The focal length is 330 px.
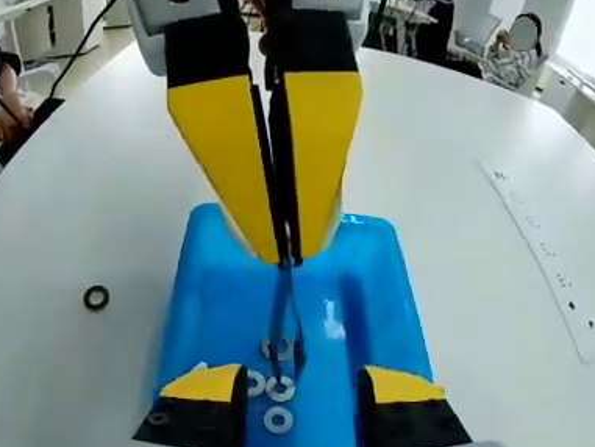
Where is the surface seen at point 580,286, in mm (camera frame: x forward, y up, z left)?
(255, -69, -305)

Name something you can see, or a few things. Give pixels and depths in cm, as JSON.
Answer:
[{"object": "blue container", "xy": [374, 285], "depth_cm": 20.2}]

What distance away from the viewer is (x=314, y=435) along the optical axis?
15.0cm

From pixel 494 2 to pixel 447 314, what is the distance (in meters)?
4.445

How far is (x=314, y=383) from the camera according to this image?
17.1 centimetres

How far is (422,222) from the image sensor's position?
0.285 metres

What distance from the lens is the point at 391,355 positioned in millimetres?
166

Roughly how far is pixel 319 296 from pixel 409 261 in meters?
0.085

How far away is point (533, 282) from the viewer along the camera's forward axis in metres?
0.253

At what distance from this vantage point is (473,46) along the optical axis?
2415 millimetres

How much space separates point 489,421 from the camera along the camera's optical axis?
0.161 m

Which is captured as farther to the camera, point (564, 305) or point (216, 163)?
point (564, 305)

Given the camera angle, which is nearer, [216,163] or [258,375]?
[216,163]

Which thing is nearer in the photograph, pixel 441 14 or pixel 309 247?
pixel 309 247

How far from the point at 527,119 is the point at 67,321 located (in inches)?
33.32

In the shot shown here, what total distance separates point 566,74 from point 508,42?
4.570 feet

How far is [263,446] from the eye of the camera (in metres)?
0.142

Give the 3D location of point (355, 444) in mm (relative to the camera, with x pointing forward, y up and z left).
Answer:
(147, -119, -30)
